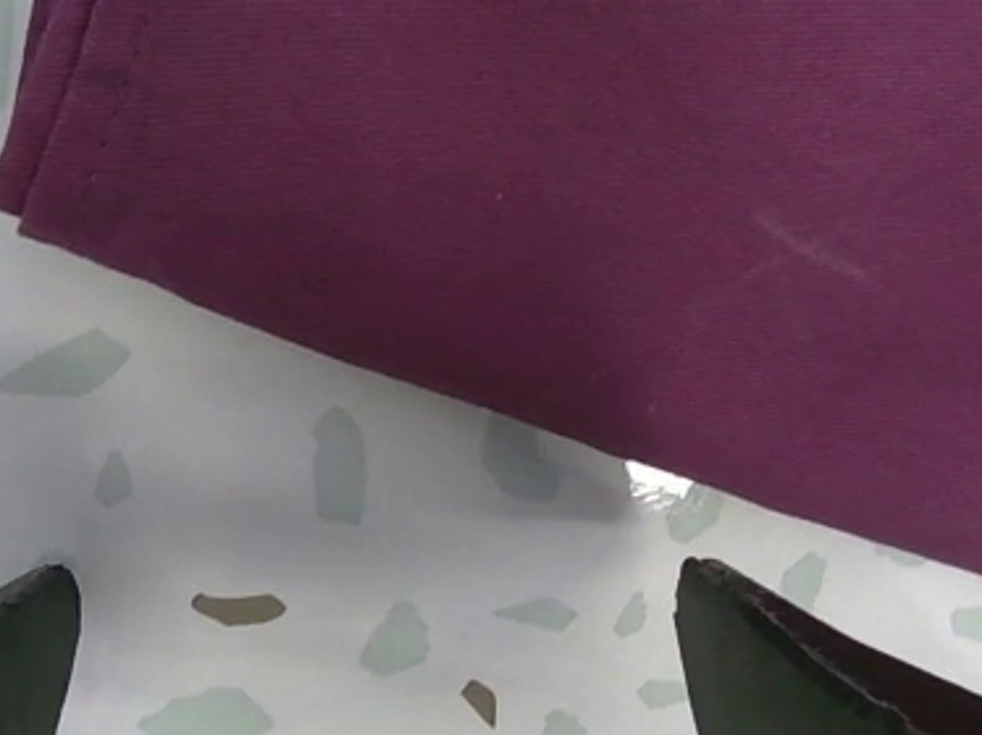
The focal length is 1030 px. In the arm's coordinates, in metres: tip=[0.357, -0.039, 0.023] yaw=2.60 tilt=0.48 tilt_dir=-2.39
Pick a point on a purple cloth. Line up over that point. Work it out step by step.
Purple cloth: pixel (770, 135)
Spot straight below the gripper: (371, 545)
Offset right in the picture ≈ 0.055 m
Offset up in the picture ≈ 0.061 m
Picture right, in the arm's axes = (cos(yaw), sin(yaw)) = (cos(2.60), sin(2.60)) = (-0.857, 0.516)
Picture up, in the arm's axes = (-sin(yaw), cos(yaw)) = (-0.516, -0.857)
Move = offset right * picture right + offset up * picture up = 0.055 * (-0.857, 0.516) + 0.061 * (-0.516, -0.857) = (-0.079, -0.024) m
New position = tip + move = (0.357, -0.039) + (-0.079, -0.024) = (0.278, -0.063) m
Distance to move = sqrt((-0.079)^2 + (-0.024)^2) = 0.083 m
Lined up to begin with (within 0.02 m)? 0.083 >= 0.02, so no
